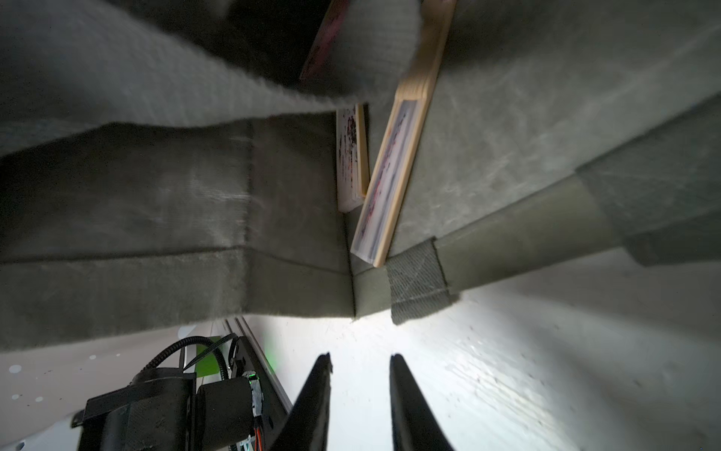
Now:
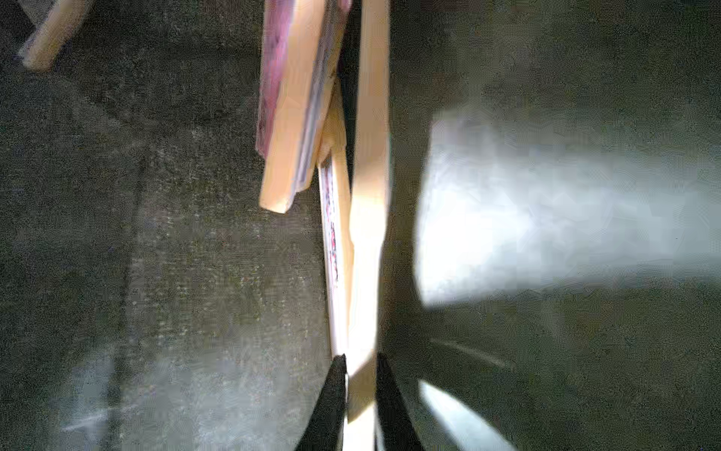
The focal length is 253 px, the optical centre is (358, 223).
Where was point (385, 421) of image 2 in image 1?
on the gripper
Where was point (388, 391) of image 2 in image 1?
on the gripper
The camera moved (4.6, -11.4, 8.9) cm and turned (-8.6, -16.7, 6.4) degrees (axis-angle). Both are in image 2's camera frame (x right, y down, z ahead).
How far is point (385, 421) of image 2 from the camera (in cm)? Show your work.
Match in image 1: it moves with the camera, so can't triangulate
Estimated depth: about 6.5 cm
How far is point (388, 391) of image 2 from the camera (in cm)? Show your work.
Match in image 1: it moves with the camera, so can't triangulate
Estimated depth: about 7.4 cm
